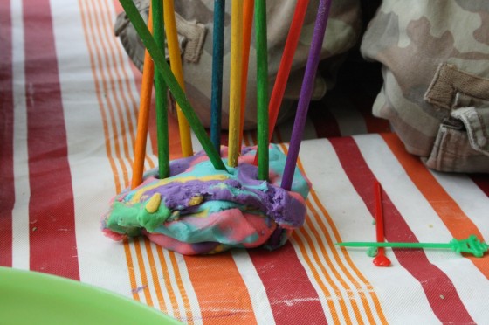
Which object has the greater depth, the craft stick at [143, 114] or pixel [11, 104]? Use a full sentence.
Answer:
Of the pair the craft stick at [143, 114] and pixel [11, 104], the one farther out is pixel [11, 104].
What is the depth value of the multicolored play dough at [210, 206]? Use a full sentence.
Answer:
Looking through the camera, the multicolored play dough at [210, 206] is about 74.1 cm away.
i need the depth for the red plastic stick at [380, 228]
Use a full sentence.
Answer:
Relative to the camera, the red plastic stick at [380, 228] sits at a depth of 80.7 cm.
camera to pixel [4, 210] distance pls
Tell me briefly.
Answer:
Along the camera's viewing axis, pixel [4, 210] is 81.6 cm out.
How far does pixel [245, 179] lie from the point of view of this shot? Tell me briefly.
Answer:
Measured from the camera, pixel [245, 179] is 76.0 cm away.
The red plastic stick at [380, 228] from pixel [245, 179], distance? Use a full sentence.
Answer:
The direct distance between the red plastic stick at [380, 228] and pixel [245, 179] works out to 11.3 cm.
